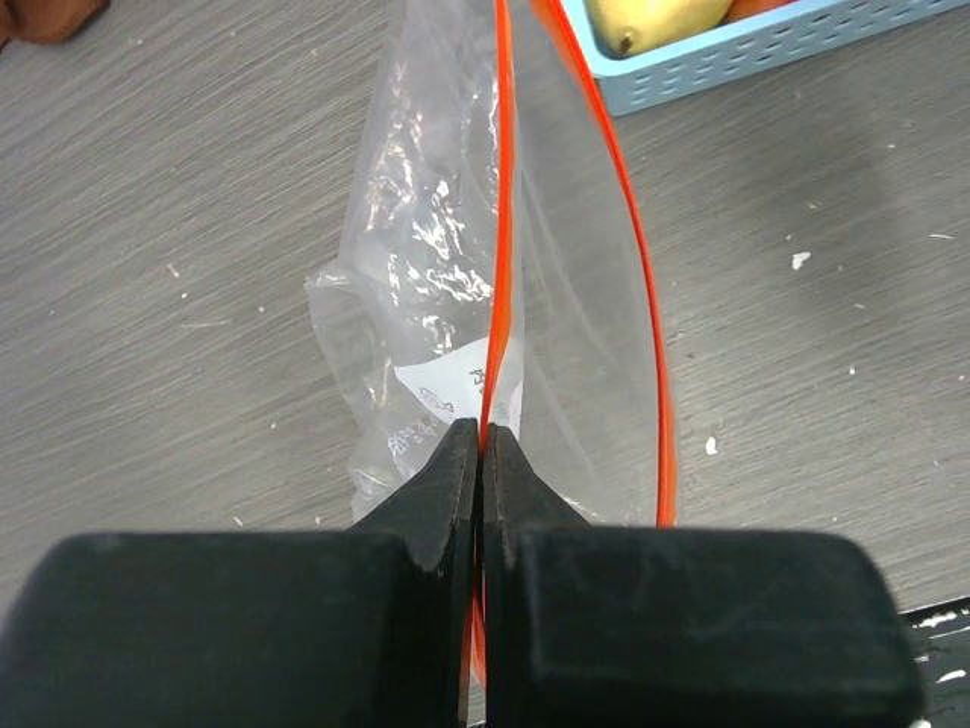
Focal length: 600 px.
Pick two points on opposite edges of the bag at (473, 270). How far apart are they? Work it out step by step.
Real span ≈ 19.5 cm
Edge pixels: (308, 294), (645, 247)
Apparent span = √((645 − 308)² + (294 − 247)²) = 340 px
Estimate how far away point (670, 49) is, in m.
0.23
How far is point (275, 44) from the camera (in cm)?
35.2
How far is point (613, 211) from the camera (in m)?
0.32
